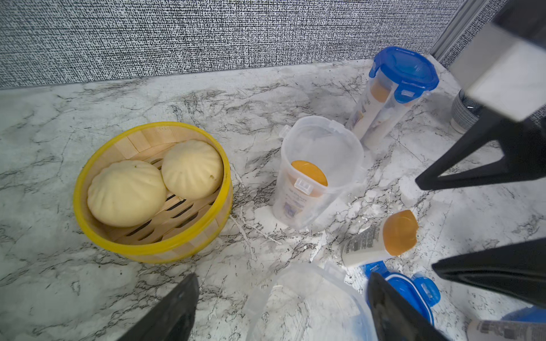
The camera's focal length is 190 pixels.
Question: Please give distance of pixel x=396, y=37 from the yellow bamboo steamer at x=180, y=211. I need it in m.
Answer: I'd say 0.686 m.

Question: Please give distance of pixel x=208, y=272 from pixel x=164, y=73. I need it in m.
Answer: I'd say 0.385 m.

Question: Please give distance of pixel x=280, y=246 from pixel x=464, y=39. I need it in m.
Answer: I'd say 0.794 m.

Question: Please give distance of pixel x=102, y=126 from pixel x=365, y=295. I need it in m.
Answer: I'd say 0.454 m.

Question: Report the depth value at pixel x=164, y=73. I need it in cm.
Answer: I'd say 40.0 cm.

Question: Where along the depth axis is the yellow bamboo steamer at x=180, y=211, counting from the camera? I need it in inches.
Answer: The camera is 9.4 in from the yellow bamboo steamer at x=180, y=211.

